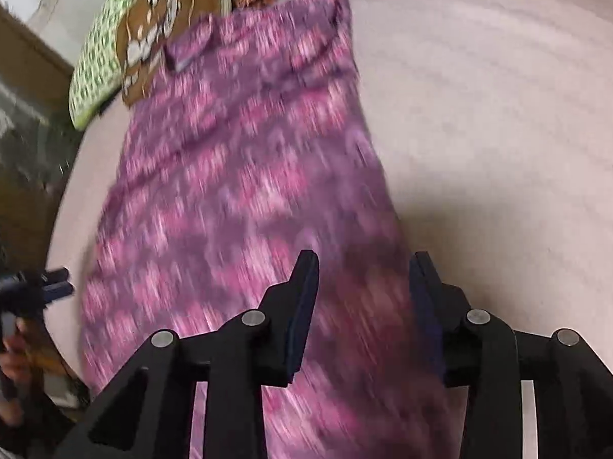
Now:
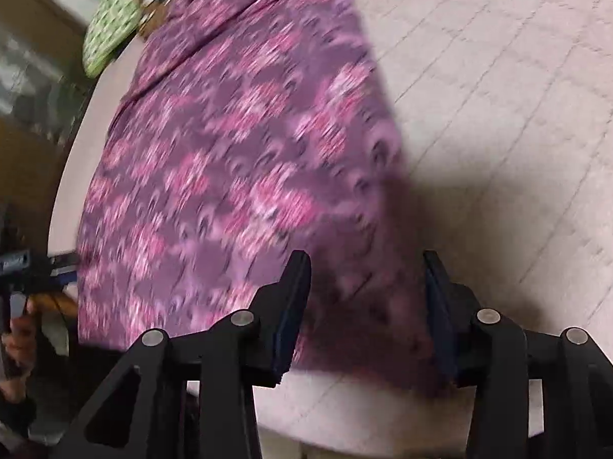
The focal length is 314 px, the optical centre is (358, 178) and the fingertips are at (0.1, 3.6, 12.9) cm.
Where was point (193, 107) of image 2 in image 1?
[192, 241]
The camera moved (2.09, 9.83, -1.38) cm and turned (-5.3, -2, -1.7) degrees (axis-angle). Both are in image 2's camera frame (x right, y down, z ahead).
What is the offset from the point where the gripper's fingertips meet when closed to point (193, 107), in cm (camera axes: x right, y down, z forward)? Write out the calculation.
Match in image 1: (192, 241)
Lens distortion: too large to triangulate
Estimated depth ≈ 27.6 cm
Right of the camera ≈ -16.5 cm
Down from the camera ≈ -7.1 cm
Offset = (right, down, depth) - fingertips = (-16.5, -7.1, 27.6) - (0.1, 3.6, 12.9) = (-16.6, -10.7, 14.7) cm
Would closing now pinch that exact spot? no
